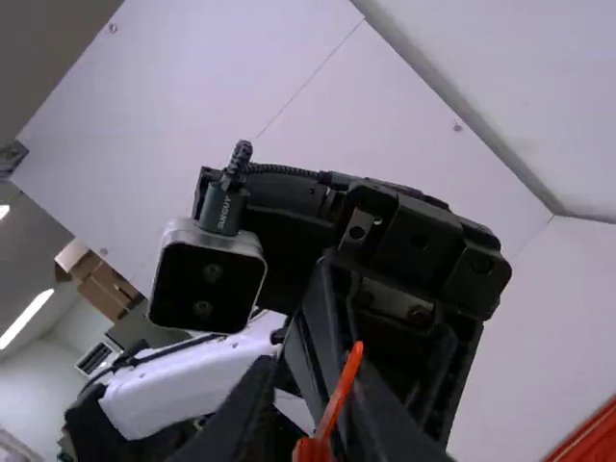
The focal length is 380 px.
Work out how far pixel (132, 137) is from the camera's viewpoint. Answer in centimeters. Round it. 81 centimeters.
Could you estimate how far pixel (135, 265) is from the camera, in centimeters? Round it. 86 centimeters.
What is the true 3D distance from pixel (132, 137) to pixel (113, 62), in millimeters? 157 millimeters.
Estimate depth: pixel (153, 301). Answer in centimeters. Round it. 15 centimeters.
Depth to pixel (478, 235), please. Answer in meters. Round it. 0.14 meters.
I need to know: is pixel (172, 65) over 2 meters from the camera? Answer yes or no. No.
